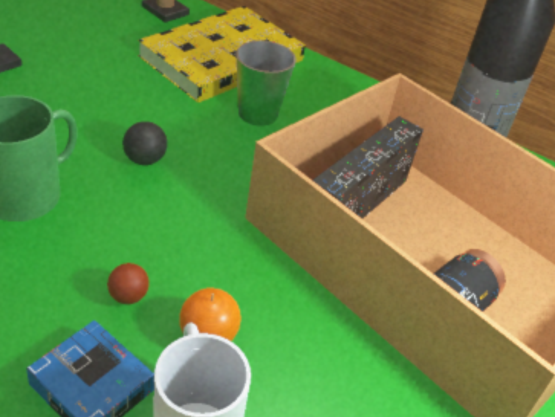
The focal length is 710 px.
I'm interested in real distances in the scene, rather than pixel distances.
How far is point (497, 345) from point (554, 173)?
0.886 ft

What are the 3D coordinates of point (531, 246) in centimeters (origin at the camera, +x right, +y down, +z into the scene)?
(31.8, 4.7, 89.1)

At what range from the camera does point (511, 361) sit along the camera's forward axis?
642 millimetres

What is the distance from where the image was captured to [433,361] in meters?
0.721

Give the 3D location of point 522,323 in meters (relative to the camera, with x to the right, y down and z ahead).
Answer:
(0.274, 0.127, 0.802)

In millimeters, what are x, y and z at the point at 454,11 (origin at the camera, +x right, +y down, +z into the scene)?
(318, -353, 1245)

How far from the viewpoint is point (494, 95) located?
0.904 m

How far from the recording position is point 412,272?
0.689 metres

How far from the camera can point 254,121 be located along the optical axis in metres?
1.001

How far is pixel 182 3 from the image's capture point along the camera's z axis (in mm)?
1238

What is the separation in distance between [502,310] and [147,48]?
0.637 meters

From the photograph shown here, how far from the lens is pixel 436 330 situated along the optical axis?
2.290 ft

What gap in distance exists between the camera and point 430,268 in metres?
0.845

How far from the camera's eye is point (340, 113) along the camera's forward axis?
872mm

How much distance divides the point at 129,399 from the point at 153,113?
46.2 centimetres
